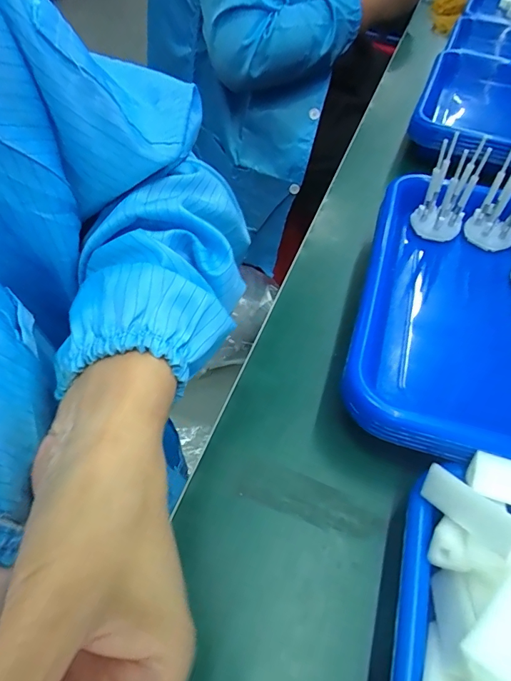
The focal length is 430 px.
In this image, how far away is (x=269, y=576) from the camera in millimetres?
218

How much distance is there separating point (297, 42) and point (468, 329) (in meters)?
0.644

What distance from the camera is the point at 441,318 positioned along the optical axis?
30.7 cm

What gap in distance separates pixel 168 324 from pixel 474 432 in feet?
0.530

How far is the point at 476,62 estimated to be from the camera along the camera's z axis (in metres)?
0.564

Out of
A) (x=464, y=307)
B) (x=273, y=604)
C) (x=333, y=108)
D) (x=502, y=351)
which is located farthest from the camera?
(x=333, y=108)

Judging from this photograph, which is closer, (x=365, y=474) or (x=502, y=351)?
(x=365, y=474)

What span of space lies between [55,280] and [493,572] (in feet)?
0.828

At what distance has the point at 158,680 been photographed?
0.433ft

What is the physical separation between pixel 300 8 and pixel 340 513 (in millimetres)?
770

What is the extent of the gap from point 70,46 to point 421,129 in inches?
14.66

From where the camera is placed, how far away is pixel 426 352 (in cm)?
28.4

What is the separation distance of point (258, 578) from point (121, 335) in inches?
5.48

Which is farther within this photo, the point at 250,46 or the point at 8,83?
the point at 250,46

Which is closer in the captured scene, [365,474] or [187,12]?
[365,474]

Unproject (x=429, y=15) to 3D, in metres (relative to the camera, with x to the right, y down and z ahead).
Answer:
(0.351, -0.653, 0.870)

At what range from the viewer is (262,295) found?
3.292 feet

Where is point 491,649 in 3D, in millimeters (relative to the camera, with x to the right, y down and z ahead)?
(83, 109, 153)

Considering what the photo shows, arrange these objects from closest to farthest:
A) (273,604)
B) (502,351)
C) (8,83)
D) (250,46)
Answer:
(8,83) → (273,604) → (502,351) → (250,46)

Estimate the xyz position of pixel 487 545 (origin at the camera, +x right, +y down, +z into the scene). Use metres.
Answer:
(0.100, 0.088, 0.186)

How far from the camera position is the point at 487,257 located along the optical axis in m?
0.348

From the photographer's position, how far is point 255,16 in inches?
26.30

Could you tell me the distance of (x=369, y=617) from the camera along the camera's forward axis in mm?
207
